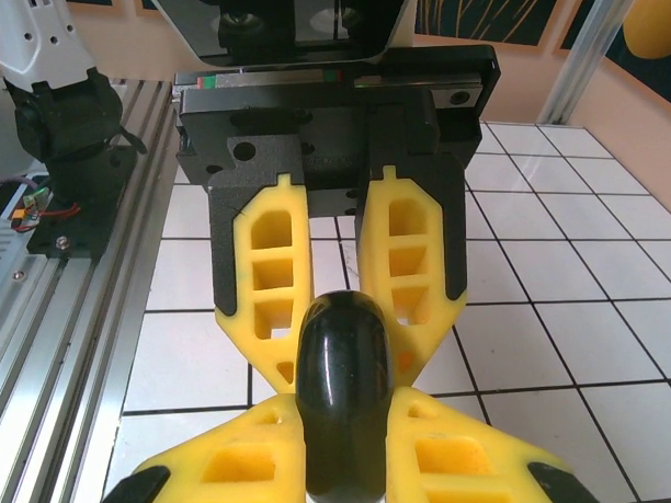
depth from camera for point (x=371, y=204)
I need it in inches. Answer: 4.6 in
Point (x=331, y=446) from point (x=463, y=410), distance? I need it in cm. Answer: 32.8 cm
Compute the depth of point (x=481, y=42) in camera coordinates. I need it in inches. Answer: 29.4 in
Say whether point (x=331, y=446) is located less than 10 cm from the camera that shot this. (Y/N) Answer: Y
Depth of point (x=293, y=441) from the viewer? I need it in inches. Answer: 2.7 in
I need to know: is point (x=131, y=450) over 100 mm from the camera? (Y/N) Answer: Y
